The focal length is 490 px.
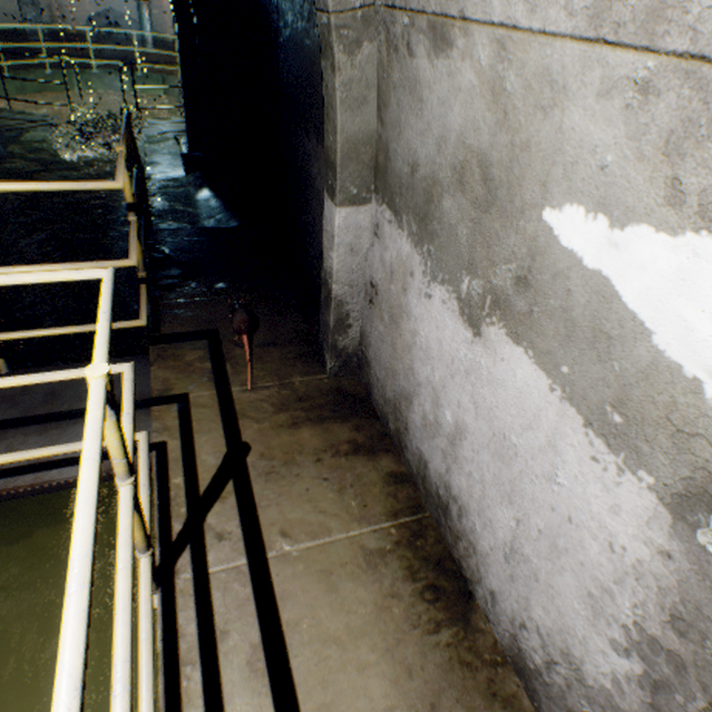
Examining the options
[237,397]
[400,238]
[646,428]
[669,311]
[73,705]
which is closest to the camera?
[73,705]

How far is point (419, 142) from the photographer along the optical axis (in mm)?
2192

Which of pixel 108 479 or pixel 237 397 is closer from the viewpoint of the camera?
pixel 108 479

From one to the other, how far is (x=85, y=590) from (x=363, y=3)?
8.26 ft

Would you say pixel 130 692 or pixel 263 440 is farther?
pixel 263 440

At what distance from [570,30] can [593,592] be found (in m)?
1.65

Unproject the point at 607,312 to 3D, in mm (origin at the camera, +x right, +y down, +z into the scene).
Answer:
(696, -121, 1348)

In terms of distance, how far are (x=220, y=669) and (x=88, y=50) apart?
2318cm

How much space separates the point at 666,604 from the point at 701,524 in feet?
0.97

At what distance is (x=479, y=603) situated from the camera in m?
2.34

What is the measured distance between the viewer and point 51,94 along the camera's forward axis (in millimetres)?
16663

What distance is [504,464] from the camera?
198cm

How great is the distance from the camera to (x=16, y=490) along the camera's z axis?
2.63 metres

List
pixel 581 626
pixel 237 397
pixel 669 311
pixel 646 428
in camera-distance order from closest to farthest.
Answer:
pixel 669 311 < pixel 646 428 < pixel 581 626 < pixel 237 397

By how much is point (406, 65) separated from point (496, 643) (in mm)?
2580

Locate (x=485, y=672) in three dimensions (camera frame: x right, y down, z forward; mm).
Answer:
(550, 1330, 2121)

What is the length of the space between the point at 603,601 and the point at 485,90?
171 cm

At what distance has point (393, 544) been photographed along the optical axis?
101 inches

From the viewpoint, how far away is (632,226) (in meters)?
1.21

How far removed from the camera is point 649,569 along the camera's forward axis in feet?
4.50

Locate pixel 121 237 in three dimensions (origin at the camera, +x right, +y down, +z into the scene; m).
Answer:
(-3.43, -1.76, 7.25)

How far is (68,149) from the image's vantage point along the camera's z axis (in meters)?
10.3

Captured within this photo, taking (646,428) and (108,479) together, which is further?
(108,479)
